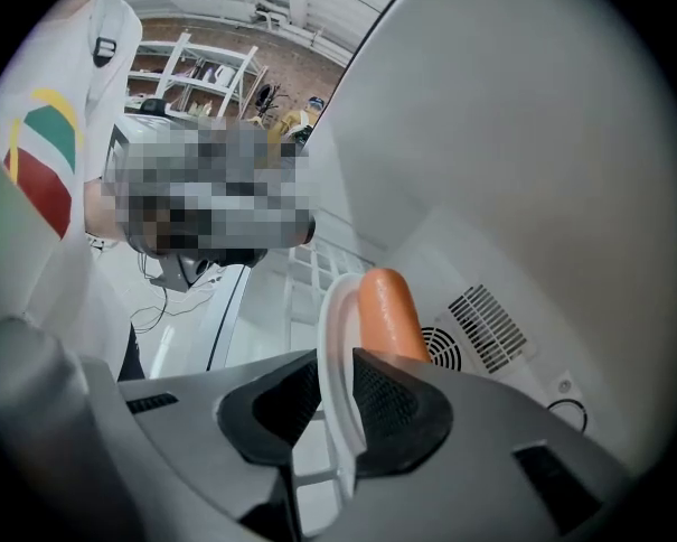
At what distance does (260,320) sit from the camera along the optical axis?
0.329 m

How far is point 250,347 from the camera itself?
30.7cm

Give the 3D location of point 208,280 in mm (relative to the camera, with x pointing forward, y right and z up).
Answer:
(1151, -1040, -82)

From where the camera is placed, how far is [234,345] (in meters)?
0.293

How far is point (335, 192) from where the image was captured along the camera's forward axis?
21.8 cm

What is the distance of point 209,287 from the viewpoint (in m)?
1.123

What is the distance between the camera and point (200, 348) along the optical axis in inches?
11.53

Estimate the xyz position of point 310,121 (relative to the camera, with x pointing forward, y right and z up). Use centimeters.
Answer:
(121.9, -24.6, 136.2)

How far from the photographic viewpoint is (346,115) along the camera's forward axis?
14.3 centimetres

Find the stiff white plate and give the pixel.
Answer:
(332, 340)

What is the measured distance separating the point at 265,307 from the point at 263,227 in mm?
251

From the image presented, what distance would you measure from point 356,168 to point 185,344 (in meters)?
1.226

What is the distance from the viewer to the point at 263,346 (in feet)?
1.066
